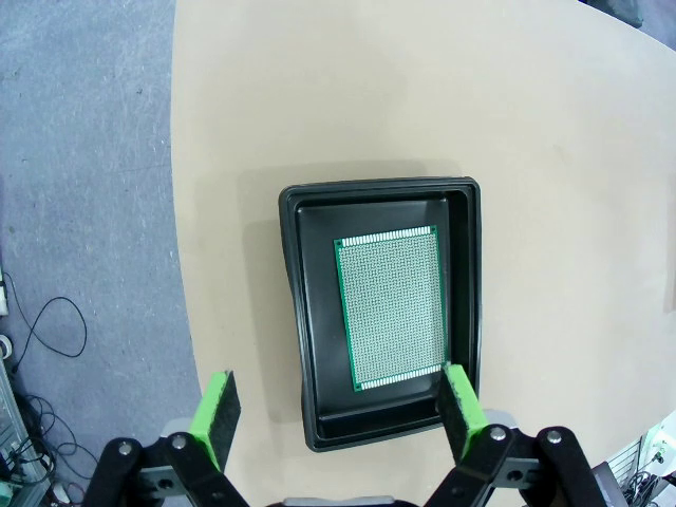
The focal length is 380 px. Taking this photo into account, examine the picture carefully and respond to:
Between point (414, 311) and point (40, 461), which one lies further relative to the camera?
point (40, 461)

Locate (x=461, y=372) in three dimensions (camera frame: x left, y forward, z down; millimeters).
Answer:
(-43, 127, 40)

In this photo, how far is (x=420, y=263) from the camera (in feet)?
0.930

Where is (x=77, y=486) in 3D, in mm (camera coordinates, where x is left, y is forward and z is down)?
(1060, 1081, 926)

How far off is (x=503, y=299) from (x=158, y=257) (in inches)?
40.01

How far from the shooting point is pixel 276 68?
24.5cm

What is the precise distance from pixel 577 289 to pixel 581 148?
141mm

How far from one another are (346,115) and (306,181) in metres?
0.056

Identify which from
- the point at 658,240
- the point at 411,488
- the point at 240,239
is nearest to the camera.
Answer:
the point at 240,239

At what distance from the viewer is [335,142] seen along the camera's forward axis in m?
0.261

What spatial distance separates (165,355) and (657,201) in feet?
4.155

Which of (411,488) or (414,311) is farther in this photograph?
(411,488)

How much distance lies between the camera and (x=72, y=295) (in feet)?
3.315

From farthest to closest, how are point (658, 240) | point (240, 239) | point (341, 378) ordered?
point (658, 240) > point (341, 378) > point (240, 239)

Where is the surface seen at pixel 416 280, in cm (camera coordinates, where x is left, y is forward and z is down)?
(-5.9, 28.4, 1.7)

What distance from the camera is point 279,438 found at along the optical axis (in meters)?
0.280

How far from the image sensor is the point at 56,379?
1.025 metres

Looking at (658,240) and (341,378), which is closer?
(341,378)

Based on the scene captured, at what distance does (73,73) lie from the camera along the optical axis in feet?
2.969

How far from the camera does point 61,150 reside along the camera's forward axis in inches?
37.00

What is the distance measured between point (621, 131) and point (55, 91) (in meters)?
1.414

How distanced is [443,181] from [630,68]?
0.340 m

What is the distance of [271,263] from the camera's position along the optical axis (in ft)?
0.860
